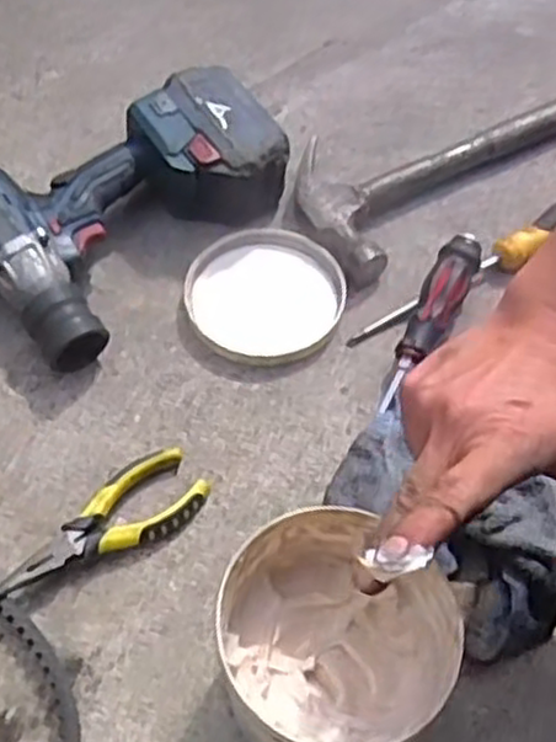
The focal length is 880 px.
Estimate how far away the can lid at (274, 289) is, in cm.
68.9
